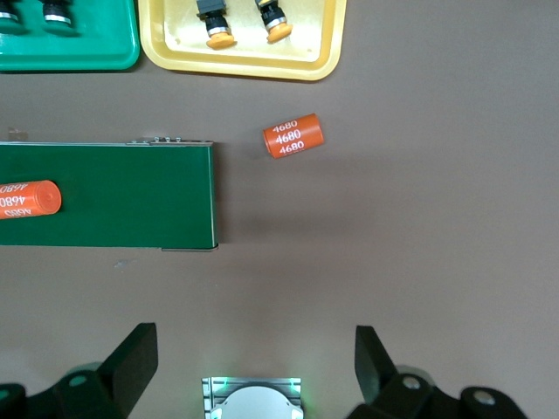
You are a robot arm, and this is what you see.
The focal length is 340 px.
Operator: Horizontal and vertical move so the jaws point at the green tray at (141, 194)? Report lengths in cm. A rough figure will do. Spell it out.
Robot: Left by eighteen centimetres / up by five centimetres
Operator: Should the end effector go left or right so it's aligned with the yellow tray at (173, 34)?
Robot: Left
Operator: How far to go forward till I'm level with the green tray at (141, 194)? Report lengths in cm. A rough figure will do. Spell it out.
Robot: Thirty-two centimetres
Operator: What is the depth gap between the gripper fingertips and the yellow tray at (173, 34), along the approach direction only? Report lengths in cm. A rough figure will do. Spell it out.
Robot: Thirty-three centimetres
